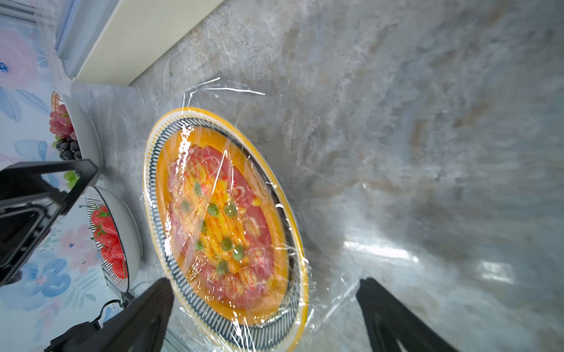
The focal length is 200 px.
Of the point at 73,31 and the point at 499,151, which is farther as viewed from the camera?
the point at 73,31

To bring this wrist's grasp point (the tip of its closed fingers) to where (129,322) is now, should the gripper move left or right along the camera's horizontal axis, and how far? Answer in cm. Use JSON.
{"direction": "left", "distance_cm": 4.9}

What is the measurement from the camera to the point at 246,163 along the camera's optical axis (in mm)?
136

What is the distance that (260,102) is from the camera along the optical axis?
0.494ft

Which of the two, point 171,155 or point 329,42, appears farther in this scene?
point 171,155

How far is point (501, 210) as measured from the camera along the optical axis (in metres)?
0.087

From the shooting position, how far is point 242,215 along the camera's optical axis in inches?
6.26

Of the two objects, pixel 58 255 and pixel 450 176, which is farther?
pixel 58 255

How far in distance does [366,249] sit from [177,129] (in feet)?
0.564

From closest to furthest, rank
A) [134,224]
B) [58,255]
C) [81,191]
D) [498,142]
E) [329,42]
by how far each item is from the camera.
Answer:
[498,142] < [329,42] < [81,191] < [134,224] < [58,255]

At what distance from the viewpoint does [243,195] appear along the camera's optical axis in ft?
0.484

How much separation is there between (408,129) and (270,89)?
90 mm

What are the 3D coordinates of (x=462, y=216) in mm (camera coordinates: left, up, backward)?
(-93, -18, -95)

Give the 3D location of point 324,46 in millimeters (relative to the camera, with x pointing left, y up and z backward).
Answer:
(-32, 71, -117)

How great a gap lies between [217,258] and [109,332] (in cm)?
13.2

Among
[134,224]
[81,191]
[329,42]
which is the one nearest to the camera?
[329,42]

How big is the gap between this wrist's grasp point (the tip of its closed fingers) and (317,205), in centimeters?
6.4

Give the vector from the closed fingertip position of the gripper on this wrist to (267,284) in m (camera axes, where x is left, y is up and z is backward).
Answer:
(0.003, -0.032, -0.066)

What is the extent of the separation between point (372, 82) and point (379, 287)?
94mm

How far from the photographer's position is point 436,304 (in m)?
0.109

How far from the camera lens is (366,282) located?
89mm

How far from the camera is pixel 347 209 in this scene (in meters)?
0.128

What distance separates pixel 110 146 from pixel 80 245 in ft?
1.602

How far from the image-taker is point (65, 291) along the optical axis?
61.4cm

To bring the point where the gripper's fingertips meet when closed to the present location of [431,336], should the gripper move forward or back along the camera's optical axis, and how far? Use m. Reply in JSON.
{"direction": "back", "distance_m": 0.035}

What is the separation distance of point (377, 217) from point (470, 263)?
0.044m

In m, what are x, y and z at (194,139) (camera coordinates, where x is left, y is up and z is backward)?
(0.064, 0.029, -0.167)
